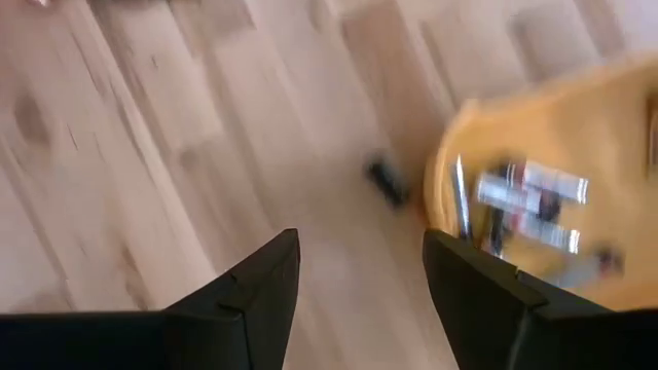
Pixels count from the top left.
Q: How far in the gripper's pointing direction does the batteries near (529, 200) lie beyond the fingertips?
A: Approx. 3.4 in.
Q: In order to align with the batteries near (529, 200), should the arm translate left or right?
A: Right!
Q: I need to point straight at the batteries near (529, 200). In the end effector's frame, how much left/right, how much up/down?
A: Right: 4.1 in, then down: 0.9 in.
